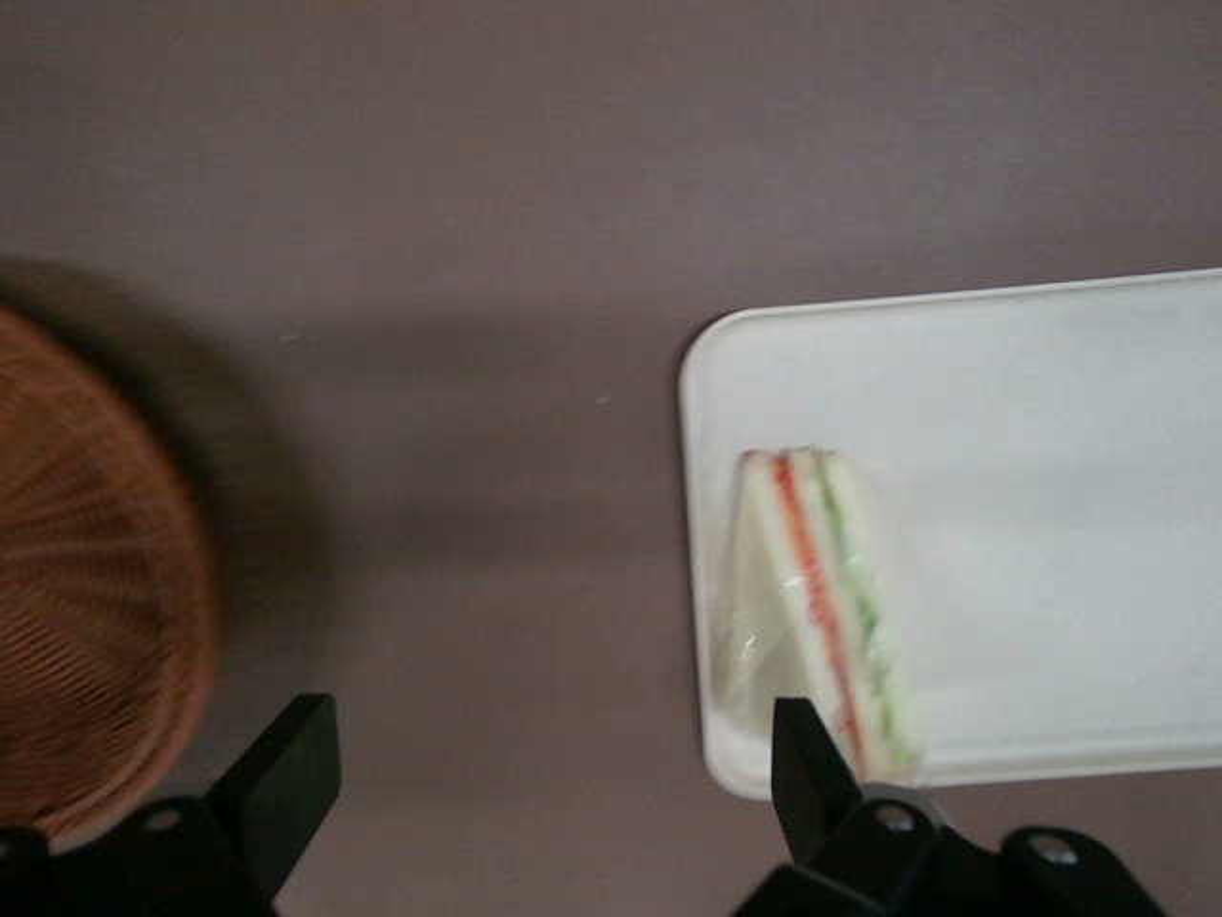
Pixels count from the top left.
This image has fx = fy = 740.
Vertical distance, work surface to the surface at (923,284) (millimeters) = 0
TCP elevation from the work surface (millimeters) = 210
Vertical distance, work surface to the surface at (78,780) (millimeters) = 42
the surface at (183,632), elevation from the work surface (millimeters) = 57
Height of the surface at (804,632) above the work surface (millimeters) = 55
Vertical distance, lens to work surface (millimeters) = 352
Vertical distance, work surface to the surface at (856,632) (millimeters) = 39
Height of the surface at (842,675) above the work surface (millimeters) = 53
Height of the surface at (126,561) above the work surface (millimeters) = 15
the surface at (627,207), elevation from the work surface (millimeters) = 0
